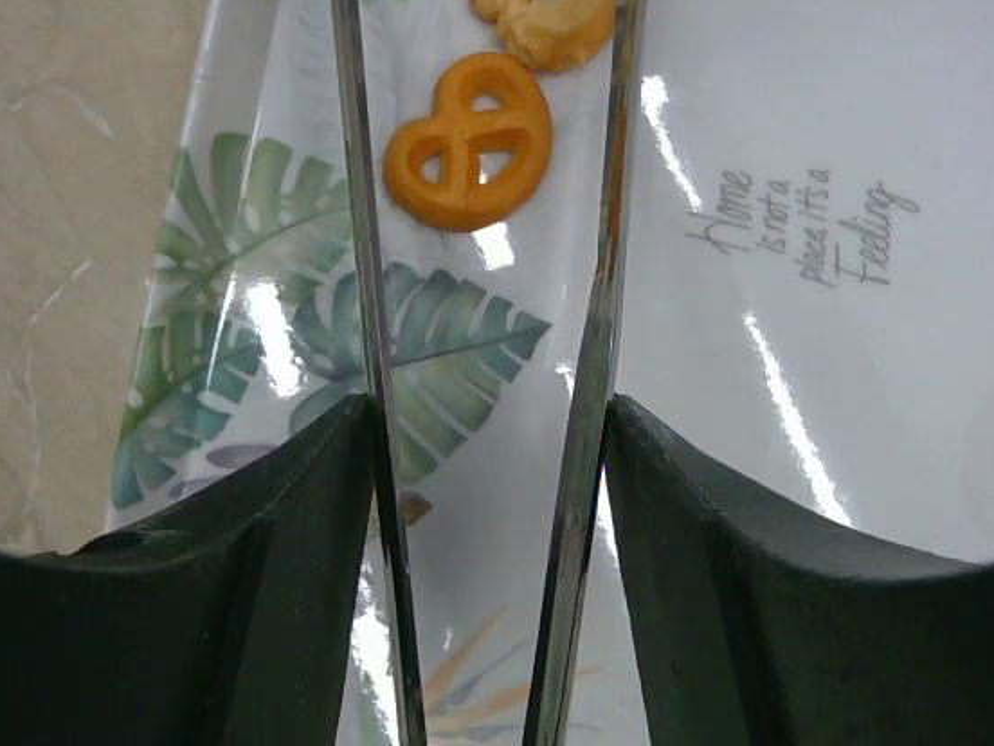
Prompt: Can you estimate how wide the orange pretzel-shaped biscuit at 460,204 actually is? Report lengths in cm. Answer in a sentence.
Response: In reality, the orange pretzel-shaped biscuit at 460,204 is 3 centimetres wide.

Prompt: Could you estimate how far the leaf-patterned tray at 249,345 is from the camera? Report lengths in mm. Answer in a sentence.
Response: The z-distance from the camera to the leaf-patterned tray at 249,345 is 179 millimetres.

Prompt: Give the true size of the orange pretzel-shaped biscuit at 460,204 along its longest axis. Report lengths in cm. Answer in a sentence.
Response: At full length, the orange pretzel-shaped biscuit at 460,204 measures close to 5 centimetres.

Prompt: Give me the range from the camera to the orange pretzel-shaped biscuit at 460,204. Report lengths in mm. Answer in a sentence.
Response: Seen from the camera, the orange pretzel-shaped biscuit at 460,204 lies at a depth of 177 millimetres.

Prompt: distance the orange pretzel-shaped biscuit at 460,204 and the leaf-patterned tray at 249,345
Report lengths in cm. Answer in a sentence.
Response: Going straight from the orange pretzel-shaped biscuit at 460,204 to the leaf-patterned tray at 249,345 covers 6 centimetres.

